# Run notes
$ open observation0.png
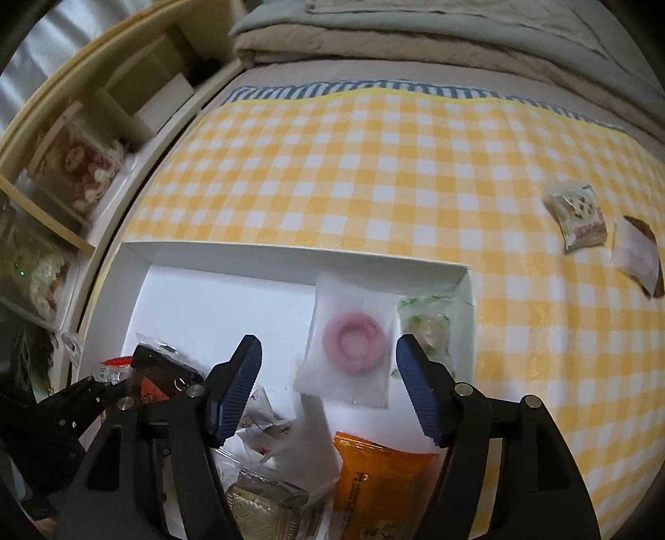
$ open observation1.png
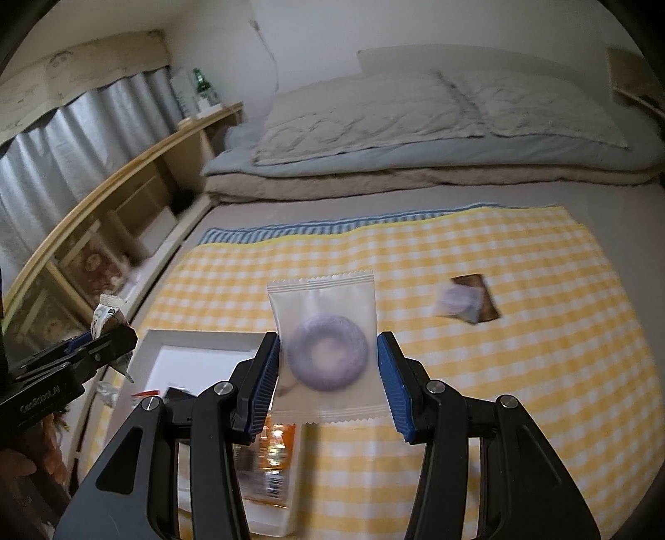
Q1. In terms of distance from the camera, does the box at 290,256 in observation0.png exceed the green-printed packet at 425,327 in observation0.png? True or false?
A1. true

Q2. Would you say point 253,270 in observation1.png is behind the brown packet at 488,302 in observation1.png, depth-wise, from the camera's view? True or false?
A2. true

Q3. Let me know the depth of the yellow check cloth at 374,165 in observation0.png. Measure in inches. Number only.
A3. 9.1

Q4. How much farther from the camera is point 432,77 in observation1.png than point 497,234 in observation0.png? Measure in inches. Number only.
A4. 18.9

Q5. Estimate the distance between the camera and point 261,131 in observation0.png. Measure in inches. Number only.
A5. 11.6

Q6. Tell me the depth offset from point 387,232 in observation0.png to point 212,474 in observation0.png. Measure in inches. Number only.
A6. -6.3

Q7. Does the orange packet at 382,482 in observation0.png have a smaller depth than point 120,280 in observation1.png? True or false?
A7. true

